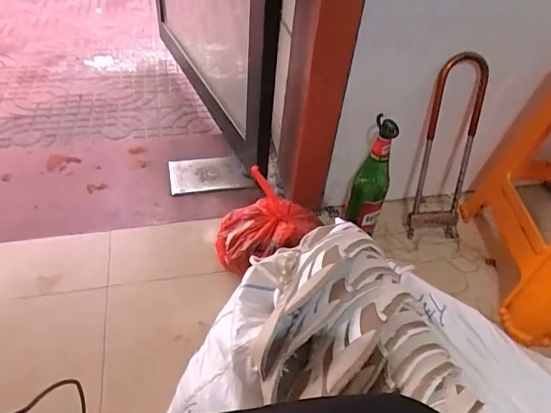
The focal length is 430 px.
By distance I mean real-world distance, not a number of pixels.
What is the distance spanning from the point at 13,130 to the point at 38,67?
0.18 meters

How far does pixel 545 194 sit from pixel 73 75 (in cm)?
132.3

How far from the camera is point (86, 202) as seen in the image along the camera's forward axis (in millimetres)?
913

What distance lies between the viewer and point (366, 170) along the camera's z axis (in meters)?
0.85

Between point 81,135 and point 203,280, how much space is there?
0.56m

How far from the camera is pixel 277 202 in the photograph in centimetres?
84.7

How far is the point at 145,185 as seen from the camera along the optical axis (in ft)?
3.14

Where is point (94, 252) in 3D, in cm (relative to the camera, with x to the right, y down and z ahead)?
(-35.2, 9.0, 81.8)

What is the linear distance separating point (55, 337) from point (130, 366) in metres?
0.14

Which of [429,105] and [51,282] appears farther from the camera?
[429,105]

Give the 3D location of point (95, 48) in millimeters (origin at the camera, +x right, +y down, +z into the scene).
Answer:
(-603, -530, 1407)

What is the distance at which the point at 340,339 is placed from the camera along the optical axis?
52.9cm

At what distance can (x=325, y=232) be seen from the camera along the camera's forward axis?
2.087 ft

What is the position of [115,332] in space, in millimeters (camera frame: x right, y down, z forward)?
(-279, 219, 736)

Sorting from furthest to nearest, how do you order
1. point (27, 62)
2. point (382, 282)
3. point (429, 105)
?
point (27, 62)
point (429, 105)
point (382, 282)

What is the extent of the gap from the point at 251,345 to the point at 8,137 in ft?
2.70

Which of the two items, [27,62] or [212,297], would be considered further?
[27,62]

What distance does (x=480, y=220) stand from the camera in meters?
1.05

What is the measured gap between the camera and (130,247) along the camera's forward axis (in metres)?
0.93

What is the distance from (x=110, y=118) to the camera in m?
1.11

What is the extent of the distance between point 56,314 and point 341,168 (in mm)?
677

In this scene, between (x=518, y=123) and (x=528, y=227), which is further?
(x=518, y=123)

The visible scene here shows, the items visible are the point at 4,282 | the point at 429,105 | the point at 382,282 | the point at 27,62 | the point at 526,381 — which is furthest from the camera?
the point at 27,62
